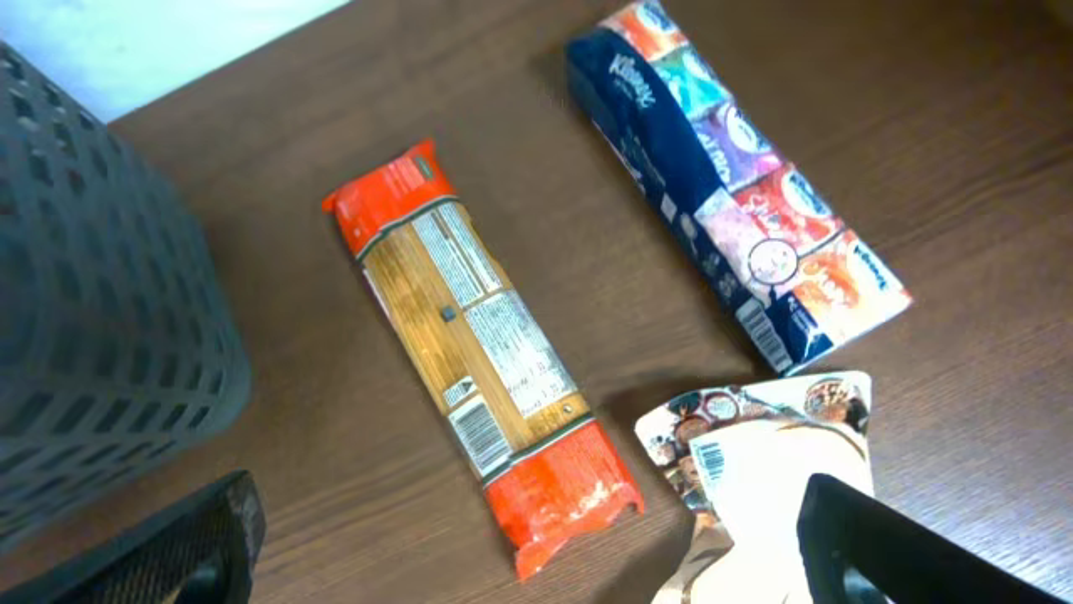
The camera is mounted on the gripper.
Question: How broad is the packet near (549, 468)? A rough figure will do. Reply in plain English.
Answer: Approximately 8 cm.

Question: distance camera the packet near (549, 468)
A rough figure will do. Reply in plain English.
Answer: Around 32 cm.

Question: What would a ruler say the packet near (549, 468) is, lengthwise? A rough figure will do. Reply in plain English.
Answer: Around 28 cm long.

